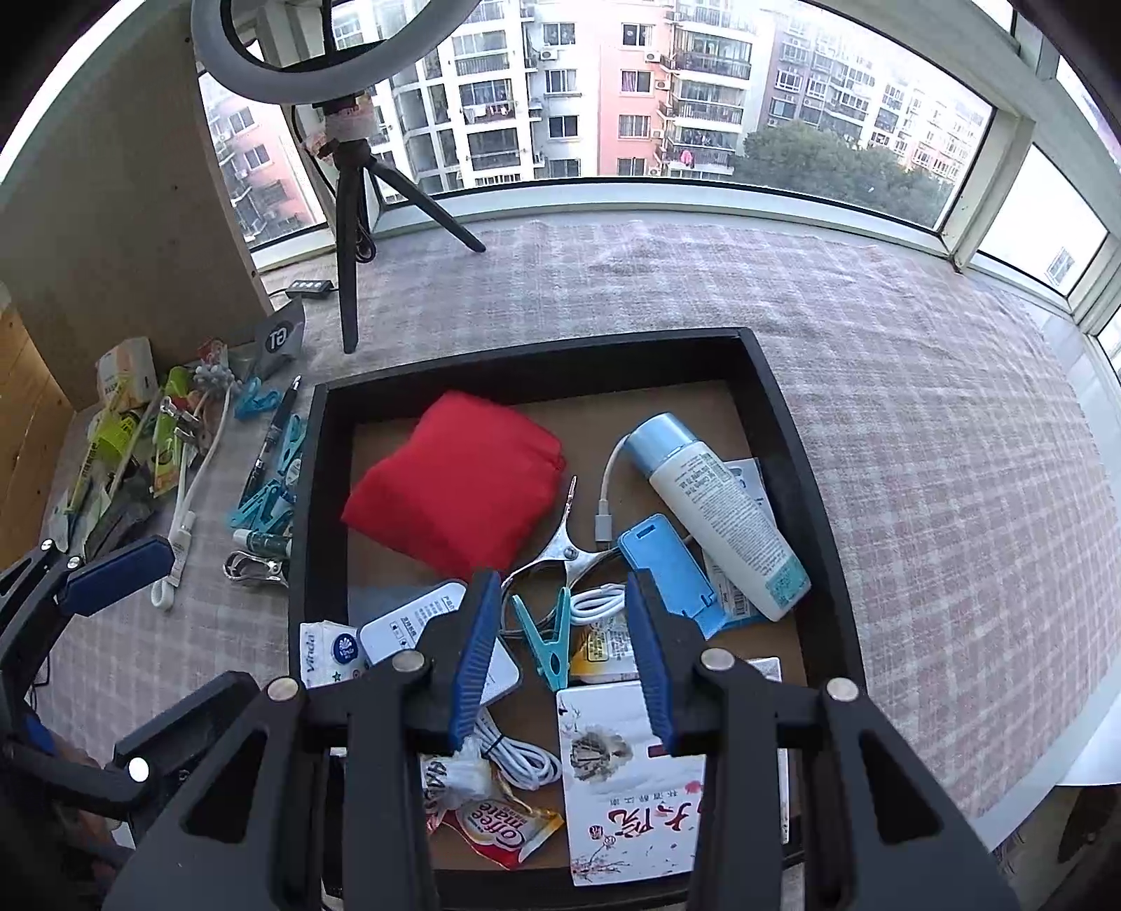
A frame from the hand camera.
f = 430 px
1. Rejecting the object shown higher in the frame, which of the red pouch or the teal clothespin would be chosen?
the teal clothespin
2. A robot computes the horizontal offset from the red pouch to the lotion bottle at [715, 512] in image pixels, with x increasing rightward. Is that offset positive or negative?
positive
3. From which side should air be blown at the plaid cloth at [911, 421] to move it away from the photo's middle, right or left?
left
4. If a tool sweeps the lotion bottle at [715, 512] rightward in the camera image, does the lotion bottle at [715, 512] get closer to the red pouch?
no
